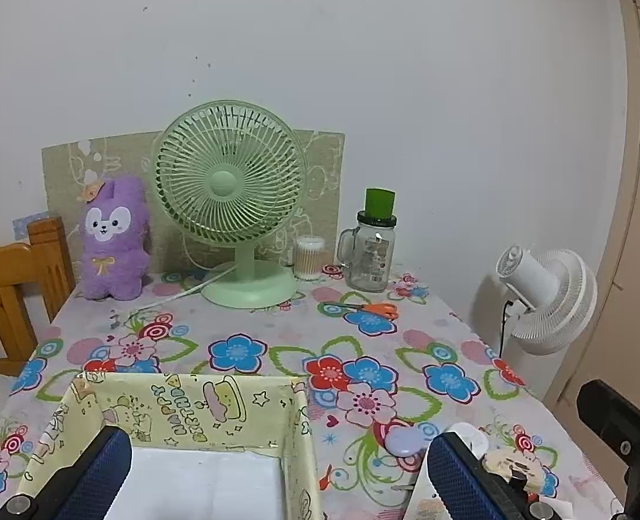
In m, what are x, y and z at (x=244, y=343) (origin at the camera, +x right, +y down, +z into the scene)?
(-0.104, 0.115, 0.480)

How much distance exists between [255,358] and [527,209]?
2.818ft

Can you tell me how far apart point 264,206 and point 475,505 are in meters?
0.45

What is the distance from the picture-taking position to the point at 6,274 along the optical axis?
528 millimetres

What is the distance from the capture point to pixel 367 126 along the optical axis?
705mm

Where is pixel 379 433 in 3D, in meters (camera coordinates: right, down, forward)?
(0.067, 0.181, 0.346)

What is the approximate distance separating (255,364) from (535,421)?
0.38 meters

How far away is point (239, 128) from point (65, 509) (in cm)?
45.4

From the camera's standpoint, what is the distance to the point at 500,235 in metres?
0.90

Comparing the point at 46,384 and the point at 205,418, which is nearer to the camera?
the point at 205,418

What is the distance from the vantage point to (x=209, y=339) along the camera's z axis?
47.9cm

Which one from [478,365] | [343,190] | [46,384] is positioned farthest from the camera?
[343,190]

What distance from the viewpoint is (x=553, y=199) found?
0.91m

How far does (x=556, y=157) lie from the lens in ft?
2.83

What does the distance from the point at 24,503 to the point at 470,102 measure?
0.92m

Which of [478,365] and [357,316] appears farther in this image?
[357,316]

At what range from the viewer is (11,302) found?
1.813 feet

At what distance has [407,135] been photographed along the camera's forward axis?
0.73m

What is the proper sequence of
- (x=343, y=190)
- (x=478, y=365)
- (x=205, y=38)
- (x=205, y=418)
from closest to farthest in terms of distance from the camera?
(x=205, y=418) → (x=478, y=365) → (x=205, y=38) → (x=343, y=190)

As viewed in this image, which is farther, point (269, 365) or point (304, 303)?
point (304, 303)

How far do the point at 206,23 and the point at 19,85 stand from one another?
38.1 cm

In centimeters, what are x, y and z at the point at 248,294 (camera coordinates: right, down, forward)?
(-11.7, 5.6, 58.2)

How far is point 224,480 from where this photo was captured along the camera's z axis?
26.1cm
